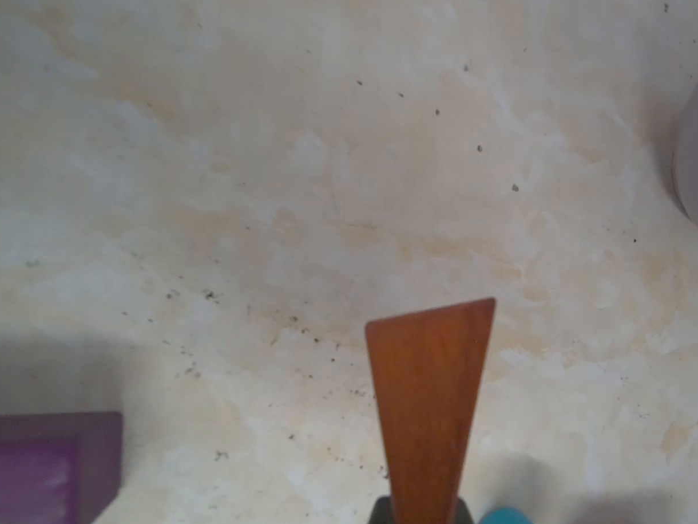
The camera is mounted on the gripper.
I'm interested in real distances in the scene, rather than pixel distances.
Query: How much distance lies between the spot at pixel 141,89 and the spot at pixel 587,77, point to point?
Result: From the spot at pixel 141,89 to the spot at pixel 587,77 it is 185 mm.
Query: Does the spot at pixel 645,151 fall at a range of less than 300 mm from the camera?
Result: yep
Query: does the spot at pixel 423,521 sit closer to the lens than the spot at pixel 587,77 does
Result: yep
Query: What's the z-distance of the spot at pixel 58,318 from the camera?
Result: The scene depth at the spot at pixel 58,318 is 135 mm.
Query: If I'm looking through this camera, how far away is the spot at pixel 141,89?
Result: From where the picture was taken, the spot at pixel 141,89 is about 144 mm away.
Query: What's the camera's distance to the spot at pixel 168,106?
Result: The distance between the lens and the spot at pixel 168,106 is 145 mm.
